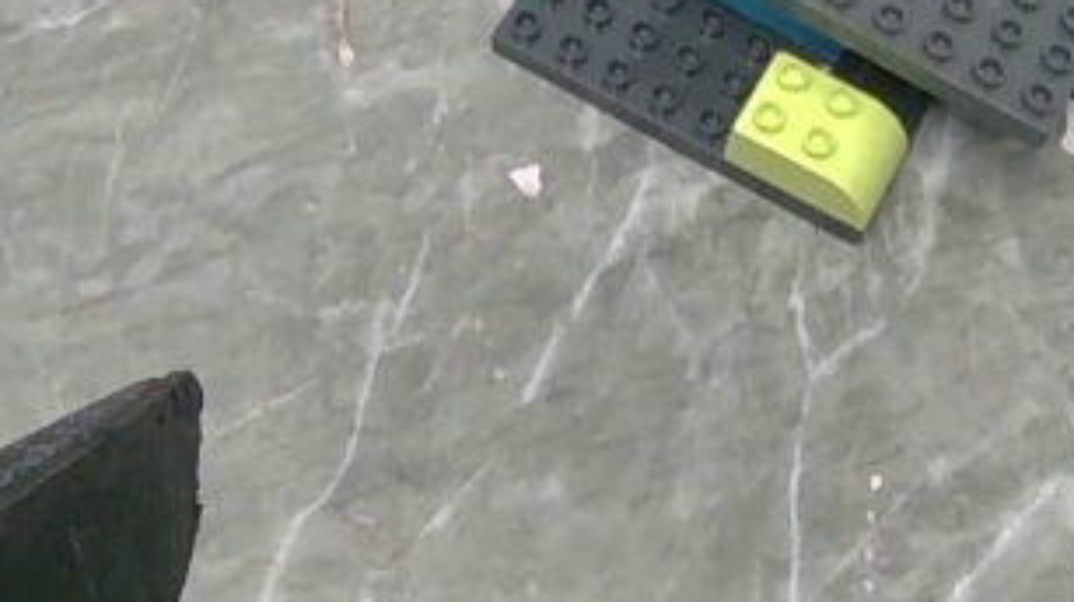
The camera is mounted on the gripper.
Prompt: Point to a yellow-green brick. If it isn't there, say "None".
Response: (820, 141)

